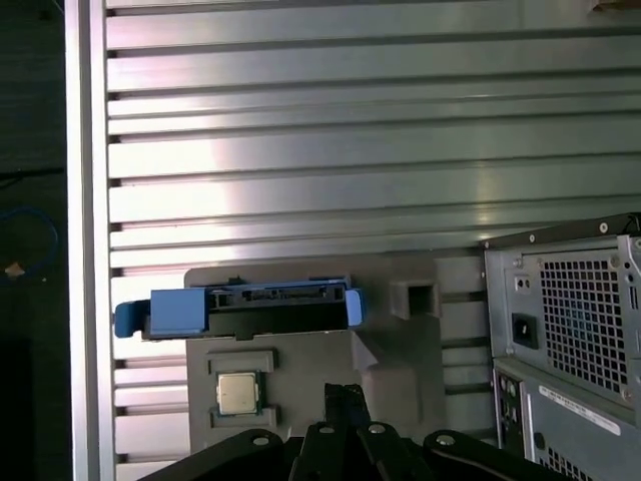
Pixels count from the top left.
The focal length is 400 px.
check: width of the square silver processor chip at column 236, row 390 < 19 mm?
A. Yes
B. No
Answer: B
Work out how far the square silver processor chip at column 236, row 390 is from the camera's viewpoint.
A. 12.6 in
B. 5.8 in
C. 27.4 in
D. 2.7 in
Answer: A
